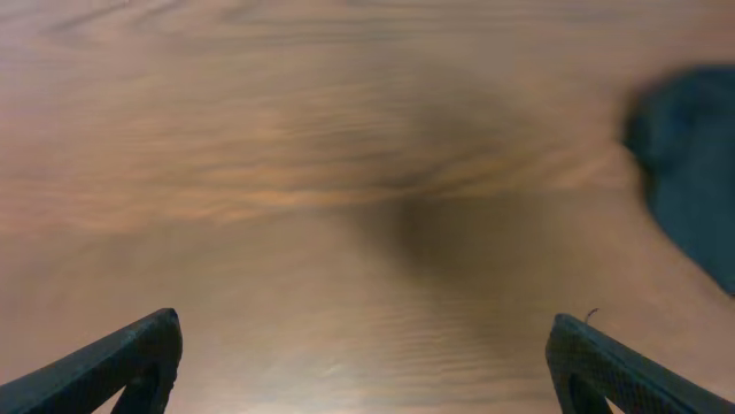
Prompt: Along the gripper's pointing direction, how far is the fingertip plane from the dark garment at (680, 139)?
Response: 26.7 centimeters

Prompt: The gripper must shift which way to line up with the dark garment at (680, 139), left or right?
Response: right

